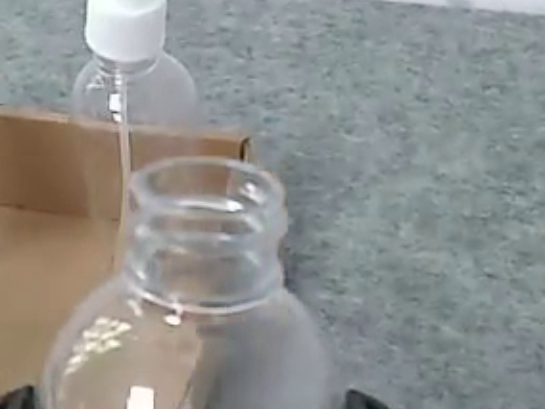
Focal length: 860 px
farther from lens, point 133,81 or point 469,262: point 469,262
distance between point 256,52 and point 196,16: 4.5 centimetres
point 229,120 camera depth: 39.9 centimetres
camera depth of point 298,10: 45.1 centimetres
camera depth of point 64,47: 48.3 centimetres
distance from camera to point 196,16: 45.2 centimetres
